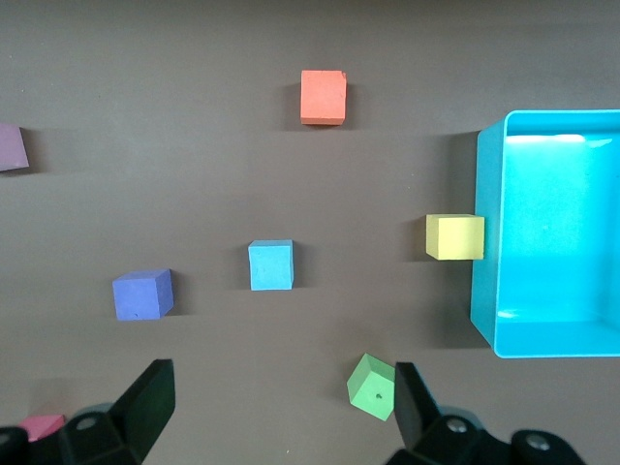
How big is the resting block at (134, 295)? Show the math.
Actual span ≈ 7.8 cm
Edges: (115, 298), (171, 292)
Span in pixels = √((171 - 115)² + (298 - 292)²) = 56 px
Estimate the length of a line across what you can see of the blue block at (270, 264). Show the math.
Actual span ≈ 6.1 cm
Edges: (249, 265), (293, 264)
Span in pixels = √((293 - 249)² + (265 - 264)²) = 44 px
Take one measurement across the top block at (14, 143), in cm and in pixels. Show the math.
Actual span ≈ 6.4 cm
Edges: (14, 125), (14, 169)
Span in pixels = 169 - 125 = 44 px
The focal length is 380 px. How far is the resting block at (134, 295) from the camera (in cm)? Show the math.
Distance = focal length × actual span / span in pixels = 380 × 7.8 / 56 = 52.9 cm
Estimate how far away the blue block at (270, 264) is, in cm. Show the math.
Distance = focal length × actual span / span in pixels = 380 × 6.1 / 44 = 52.7 cm
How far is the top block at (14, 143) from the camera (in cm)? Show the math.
Distance = focal length × actual span / span in pixels = 380 × 6.4 / 44 = 55.3 cm
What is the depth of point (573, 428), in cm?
61.9
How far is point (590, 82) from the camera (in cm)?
54.8
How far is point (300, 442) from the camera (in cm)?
62.4
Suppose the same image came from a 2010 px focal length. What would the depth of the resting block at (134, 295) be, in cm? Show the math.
Distance = focal length × actual span / span in pixels = 2010 × 7.8 / 56 = 280.0 cm
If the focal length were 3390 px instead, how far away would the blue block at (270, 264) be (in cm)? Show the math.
Distance = focal length × actual span / span in pixels = 3390 × 6.1 / 44 = 470.0 cm
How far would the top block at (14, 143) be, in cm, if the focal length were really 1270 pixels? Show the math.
Distance = focal length × actual span / span in pixels = 1270 × 6.4 / 44 = 184.7 cm
